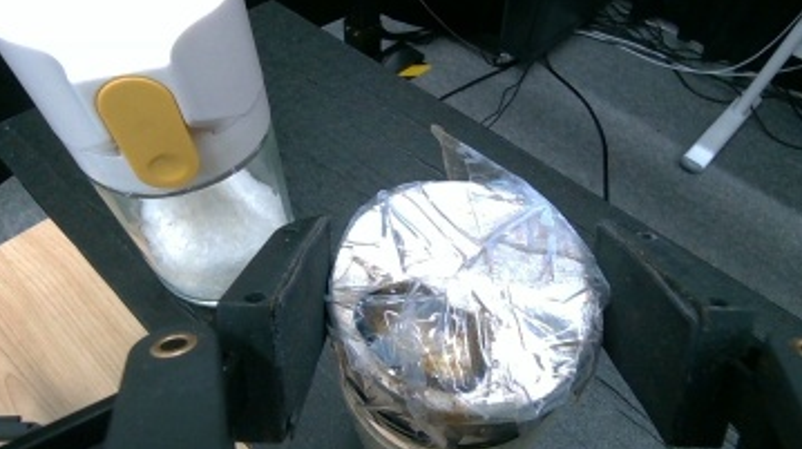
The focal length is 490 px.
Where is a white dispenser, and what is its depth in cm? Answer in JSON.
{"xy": [115, 25], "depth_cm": 10.6}
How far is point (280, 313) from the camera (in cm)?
7.0
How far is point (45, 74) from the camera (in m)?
0.107
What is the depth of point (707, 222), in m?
1.360
